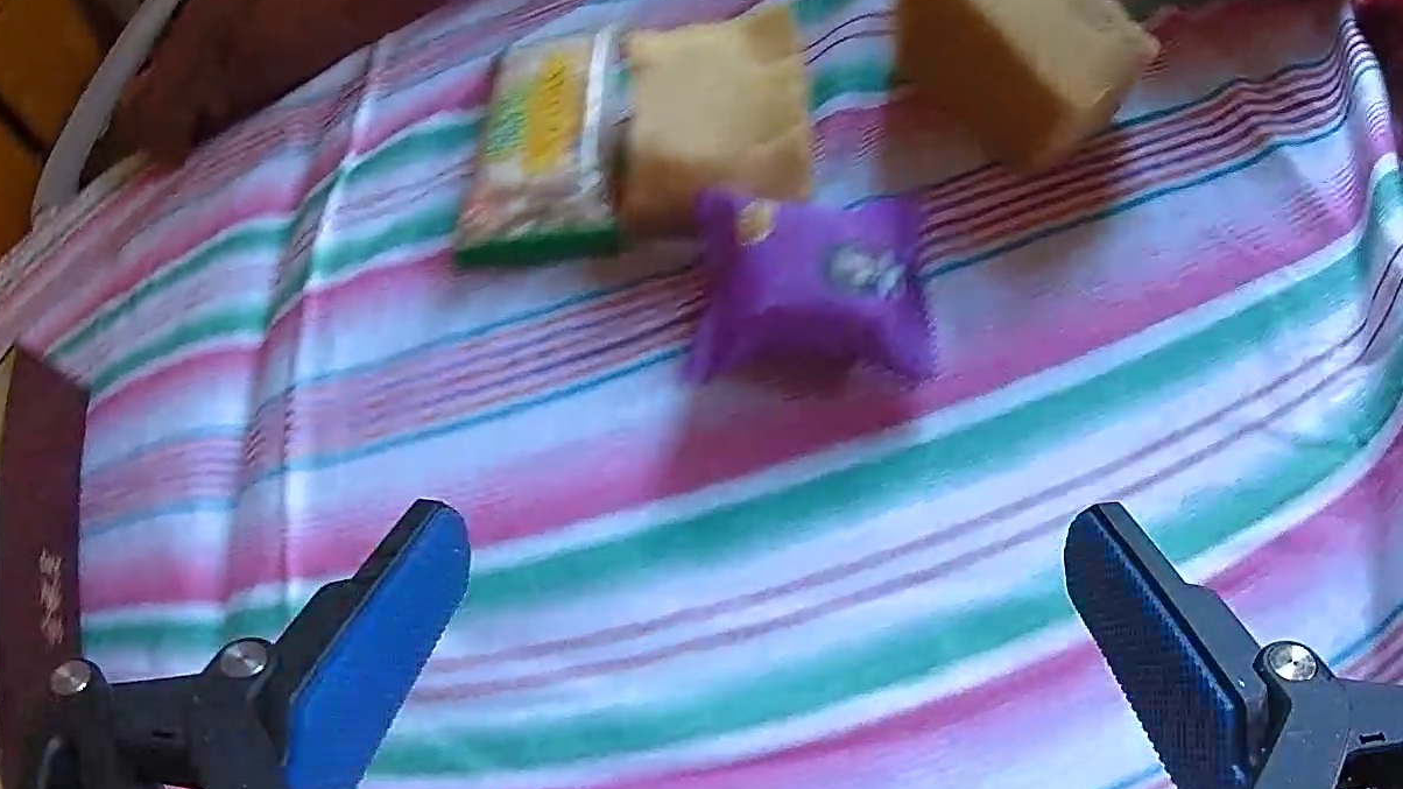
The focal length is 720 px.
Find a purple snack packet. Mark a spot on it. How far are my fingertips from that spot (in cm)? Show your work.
Where the fingertips would meet: at (772, 493), depth ≈ 12.9 cm
Purple snack packet: at (812, 282), depth ≈ 18.0 cm
Ahead = object depth - fingertip depth = 18.0 - 12.9 = 5.1 cm
Right of the fingertips ≈ 1.1 cm
Down from the fingertips ≈ -4.0 cm
Distance = sqrt(ahead^2 + right^2 + down^2) = sqrt(5.1^2 + 1.1^2 + (-4.0)^2) = 6.6 cm
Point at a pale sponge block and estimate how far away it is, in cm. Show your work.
Location: (721, 118)
Opposite edges: (622, 135), (810, 97)
Span in pixels = sqrt((810 - 622)^2 + (135 - 97)^2) = 192 px
True span ≈ 5.8 cm
Distance from the camera = focal length * true span / span in pixels = 720 * 5.8 / 192 = 21.8 cm
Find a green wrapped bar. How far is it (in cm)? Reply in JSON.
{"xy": [544, 149], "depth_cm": 23.1}
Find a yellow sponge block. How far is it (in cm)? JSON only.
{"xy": [1015, 36], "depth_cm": 18.7}
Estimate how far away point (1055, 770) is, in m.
0.129
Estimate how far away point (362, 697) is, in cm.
6.9
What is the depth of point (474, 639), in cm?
16.8
